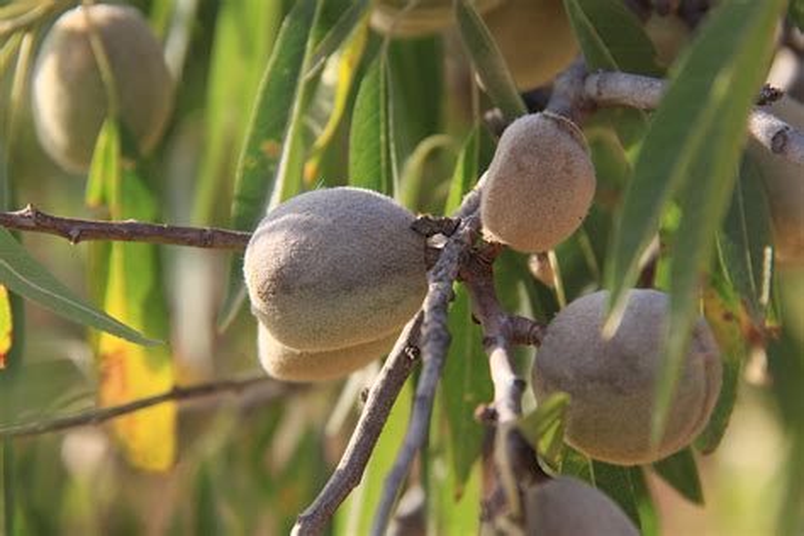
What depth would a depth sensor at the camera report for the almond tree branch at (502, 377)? 386 millimetres.
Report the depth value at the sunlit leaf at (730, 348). 513 millimetres.
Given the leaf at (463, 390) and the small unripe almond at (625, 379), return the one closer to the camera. The small unripe almond.
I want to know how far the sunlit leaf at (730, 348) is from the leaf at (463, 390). 61 millimetres.
